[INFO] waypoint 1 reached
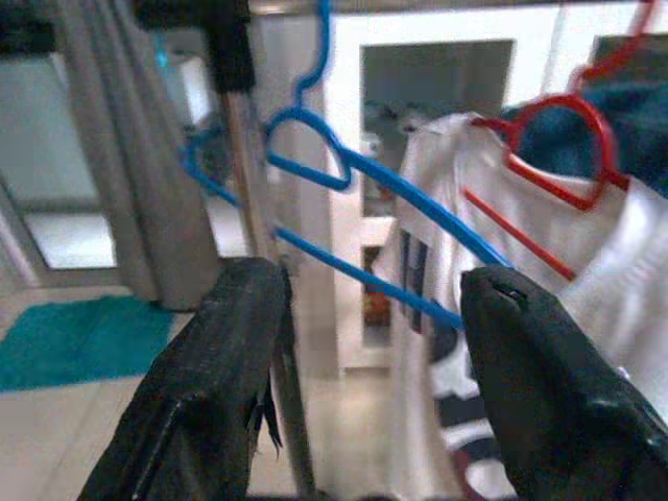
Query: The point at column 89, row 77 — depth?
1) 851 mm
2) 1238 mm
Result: 1)
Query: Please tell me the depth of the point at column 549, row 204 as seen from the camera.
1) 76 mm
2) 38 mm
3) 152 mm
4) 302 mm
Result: 4)
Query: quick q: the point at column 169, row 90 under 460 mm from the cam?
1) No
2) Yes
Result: 1)
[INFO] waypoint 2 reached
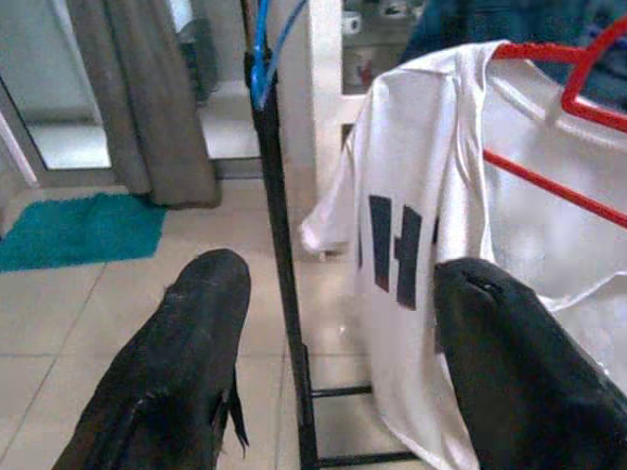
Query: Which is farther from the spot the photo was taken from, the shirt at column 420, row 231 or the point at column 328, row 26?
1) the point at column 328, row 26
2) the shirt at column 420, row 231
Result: 1)
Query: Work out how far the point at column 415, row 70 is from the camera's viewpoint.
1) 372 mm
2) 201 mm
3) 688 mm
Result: 1)
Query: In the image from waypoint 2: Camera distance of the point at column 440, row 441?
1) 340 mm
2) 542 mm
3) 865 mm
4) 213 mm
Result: 2)
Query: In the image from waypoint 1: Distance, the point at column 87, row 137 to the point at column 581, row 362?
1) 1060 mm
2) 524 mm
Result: 1)
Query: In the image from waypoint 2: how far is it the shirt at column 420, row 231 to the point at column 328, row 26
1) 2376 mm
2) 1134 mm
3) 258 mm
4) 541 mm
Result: 4)
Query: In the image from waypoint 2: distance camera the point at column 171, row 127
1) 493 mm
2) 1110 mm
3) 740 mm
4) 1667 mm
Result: 2)
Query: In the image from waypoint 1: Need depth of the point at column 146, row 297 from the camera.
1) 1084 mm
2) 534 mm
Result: 1)
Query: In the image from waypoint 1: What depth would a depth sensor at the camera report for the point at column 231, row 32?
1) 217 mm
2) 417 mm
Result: 1)
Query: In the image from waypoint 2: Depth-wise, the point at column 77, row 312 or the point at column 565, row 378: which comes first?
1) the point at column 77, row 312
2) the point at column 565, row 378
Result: 2)
